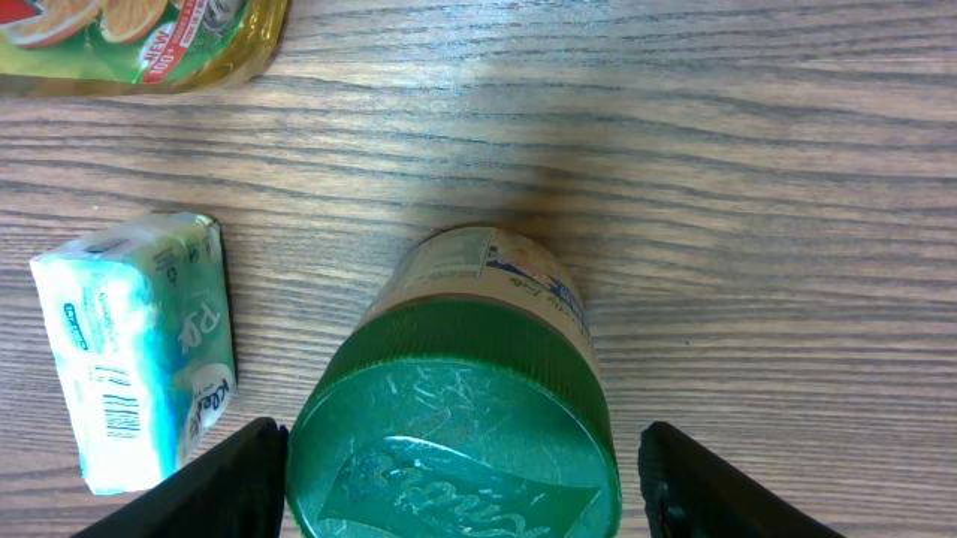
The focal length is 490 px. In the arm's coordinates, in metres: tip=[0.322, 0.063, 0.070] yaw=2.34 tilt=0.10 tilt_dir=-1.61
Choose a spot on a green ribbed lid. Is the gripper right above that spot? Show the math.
Green ribbed lid: at (450, 440)
Where the gripper would land: (473, 444)
Gap right in the image ≈ -0.003 m
Gap up in the image ≈ 0.010 m
Image right, in the arm's axes = (cos(yaw), sin(yaw)) = (cos(2.34), sin(2.34)) = (-0.696, 0.718)
Image up, in the arm's axes = (-sin(yaw), cos(yaw)) = (-0.718, -0.696)
Move = gap right · image right + gap up · image up = -0.003 · (-0.696, 0.718) + 0.010 · (-0.718, -0.696) = (-0.005, -0.009) m
Target = tip + move = (0.322, 0.063) + (-0.005, -0.009) = (0.317, 0.054) m
Length of the move = √((-0.005)² + (-0.009)²) = 0.010 m
Lined up (within 0.02 m)? 0.010 < 0.02, so yes
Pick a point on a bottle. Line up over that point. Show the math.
Bottle: at (84, 47)
Where the gripper would land: (473, 444)
Gap right in the image ≈ -0.074 m
Gap up in the image ≈ 0.073 m
Image right, in the arm's axes = (cos(yaw), sin(yaw)) = (cos(2.34), sin(2.34)) = (-0.696, 0.718)
Image up, in the arm's axes = (-sin(yaw), cos(yaw)) = (-0.718, -0.696)
Move = gap right · image right + gap up · image up = -0.074 · (-0.696, 0.718) + 0.073 · (-0.718, -0.696) = (-0.001, -0.104) m
Target = tip + move = (0.322, 0.063) + (-0.001, -0.104) = (0.321, -0.041) m
Length of the move = √((-0.001)² + (-0.104)²) = 0.104 m
Lined up before moving (within 0.02 m)? 0.104 ≥ 0.02, so no
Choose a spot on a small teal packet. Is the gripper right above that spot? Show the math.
Small teal packet: at (130, 284)
Where the gripper would land: (473, 444)
Gap right in the image ≈ -0.094 m
Gap up in the image ≈ 0.017 m
Image right, in the arm's axes = (cos(yaw), sin(yaw)) = (cos(2.34), sin(2.34)) = (-0.696, 0.718)
Image up, in the arm's axes = (-sin(yaw), cos(yaw)) = (-0.718, -0.696)
Move = gap right · image right + gap up · image up = -0.094 · (-0.696, 0.718) + 0.017 · (-0.718, -0.696) = (0.053, -0.079) m
Target = tip + move = (0.322, 0.063) + (0.053, -0.079) = (0.375, -0.016) m
Length of the move = √(0.053² + (-0.079)²) = 0.095 m
Lined up (within 0.02 m)? 0.095 ≥ 0.02, so no
